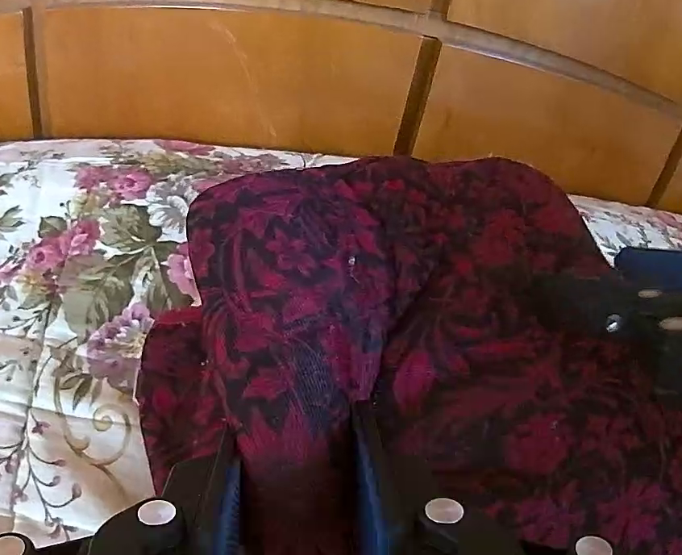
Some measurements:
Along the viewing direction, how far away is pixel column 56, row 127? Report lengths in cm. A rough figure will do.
The camera is 46 centimetres from pixel column 56, row 127.
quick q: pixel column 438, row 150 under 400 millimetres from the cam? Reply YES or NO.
NO.
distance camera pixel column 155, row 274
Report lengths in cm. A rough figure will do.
It's 31 centimetres away.
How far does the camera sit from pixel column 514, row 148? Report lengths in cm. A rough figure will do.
56 centimetres, roughly.
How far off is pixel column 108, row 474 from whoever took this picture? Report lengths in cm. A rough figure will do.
It's roughly 21 centimetres from the lens.
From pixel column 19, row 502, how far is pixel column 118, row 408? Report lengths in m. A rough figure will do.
0.07 metres
